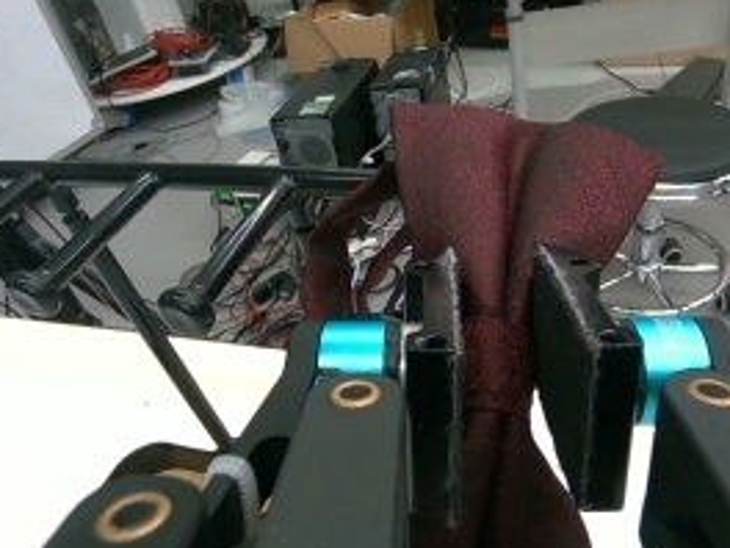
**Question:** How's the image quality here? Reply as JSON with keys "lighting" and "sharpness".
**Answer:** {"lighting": "bright indoor light, white table surface washed out", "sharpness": "soft and low resolution"}

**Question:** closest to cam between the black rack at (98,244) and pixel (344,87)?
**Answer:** The black rack at (98,244)

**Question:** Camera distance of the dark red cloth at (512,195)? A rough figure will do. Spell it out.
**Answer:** Thirteen centimetres

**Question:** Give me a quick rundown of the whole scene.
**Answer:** A black gripper with turquoise parts has its jaws either side of a dark red bow-tie-shaped fabric item, next to a black rack with pegs over a white table. Behind it is a cluttered room with tangled cables on the floor, black boxy equipment, a cardboard box and a round stool with a chrome base.

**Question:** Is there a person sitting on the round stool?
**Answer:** No, the stool seat is empty.

